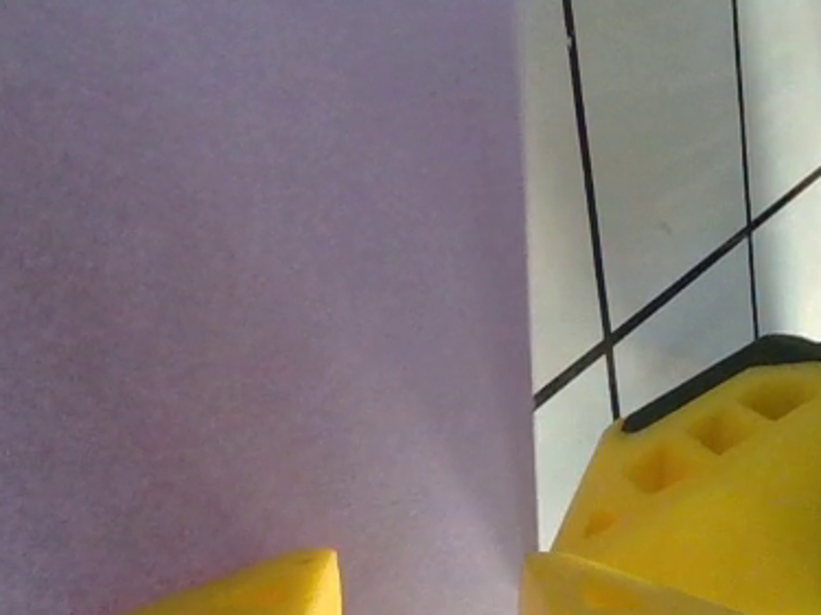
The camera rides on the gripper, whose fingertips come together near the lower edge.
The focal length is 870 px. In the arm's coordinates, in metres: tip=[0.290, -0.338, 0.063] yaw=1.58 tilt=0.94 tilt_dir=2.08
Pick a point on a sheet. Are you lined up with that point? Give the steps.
Sheet: at (178, 250)
Where the gripper would land, going straight down: (156, 494)
Error right in the picture ≈ 0.004 m
Error up in the picture ≈ 0.036 m
Picture right, in the arm's axes = (cos(yaw), sin(yaw)) = (cos(1.58), sin(1.58)) = (-0.009, 1.000)
Picture up, in the arm's axes = (-sin(yaw), cos(yaw)) = (-1.000, -0.009)
Move = error right × picture right + error up × picture up = 0.004 × (-0.009, 1.000) + 0.036 × (-1.000, -0.009) = (-0.036, 0.004) m
New position = tip + move = (0.290, -0.338) + (-0.036, 0.004) = (0.254, -0.334) m
Length of the move = √((-0.036)² + 0.004²) = 0.036 m
Lined up (within 0.02 m)? 0.036 ≥ 0.02, so no
